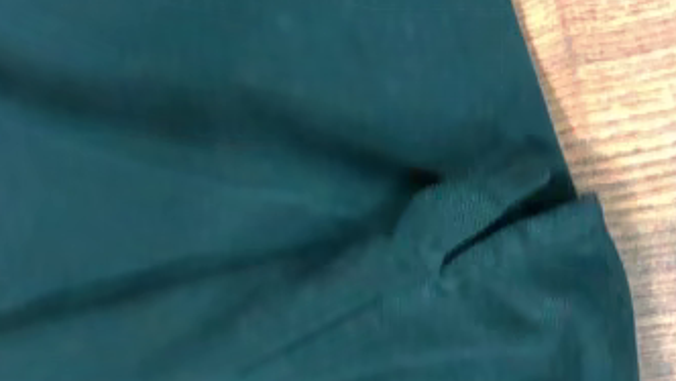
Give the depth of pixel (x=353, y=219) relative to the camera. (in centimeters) 19.9cm
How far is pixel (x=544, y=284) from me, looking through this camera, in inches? 7.2in
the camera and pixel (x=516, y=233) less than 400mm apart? yes
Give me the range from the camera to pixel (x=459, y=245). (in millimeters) 188mm
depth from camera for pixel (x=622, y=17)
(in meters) 0.174m
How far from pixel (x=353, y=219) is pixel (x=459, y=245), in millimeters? 33mm
